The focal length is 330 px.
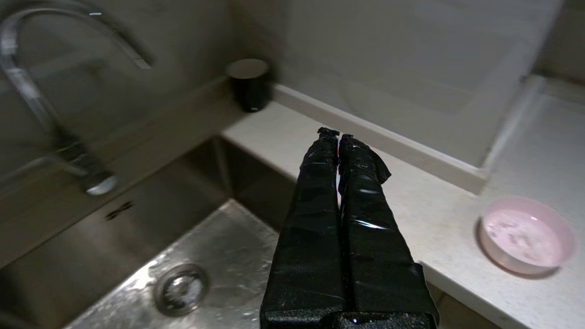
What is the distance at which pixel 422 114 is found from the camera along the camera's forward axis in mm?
526

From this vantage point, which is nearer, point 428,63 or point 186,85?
point 428,63

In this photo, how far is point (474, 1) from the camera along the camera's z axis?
40.0cm

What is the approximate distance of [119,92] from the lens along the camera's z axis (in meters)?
0.627

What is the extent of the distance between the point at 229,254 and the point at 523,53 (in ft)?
2.118

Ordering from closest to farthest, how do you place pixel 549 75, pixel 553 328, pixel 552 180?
pixel 553 328 < pixel 552 180 < pixel 549 75

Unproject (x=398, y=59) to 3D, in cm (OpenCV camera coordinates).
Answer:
(16.3, -16.2, 50.3)

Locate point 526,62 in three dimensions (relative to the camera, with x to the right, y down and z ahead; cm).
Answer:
(29.2, -12.7, 40.0)

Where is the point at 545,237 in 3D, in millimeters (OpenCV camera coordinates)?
(372, 108, 465)

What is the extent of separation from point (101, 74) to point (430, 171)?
60.0cm

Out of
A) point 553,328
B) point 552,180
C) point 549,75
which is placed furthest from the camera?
point 549,75

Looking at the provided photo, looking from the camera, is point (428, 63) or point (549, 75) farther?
point (549, 75)

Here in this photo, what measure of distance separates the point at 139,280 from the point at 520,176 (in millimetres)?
783

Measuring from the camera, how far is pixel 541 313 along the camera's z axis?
0.400 meters

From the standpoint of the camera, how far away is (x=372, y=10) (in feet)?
1.597

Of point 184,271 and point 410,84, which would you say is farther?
point 184,271

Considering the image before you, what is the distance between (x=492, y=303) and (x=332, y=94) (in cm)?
42.0

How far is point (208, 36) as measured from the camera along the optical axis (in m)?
0.698

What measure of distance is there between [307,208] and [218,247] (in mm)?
710

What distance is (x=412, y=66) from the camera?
0.494 meters

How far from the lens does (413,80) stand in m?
0.505

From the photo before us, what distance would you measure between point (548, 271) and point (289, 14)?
1.861 ft

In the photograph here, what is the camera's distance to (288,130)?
675mm
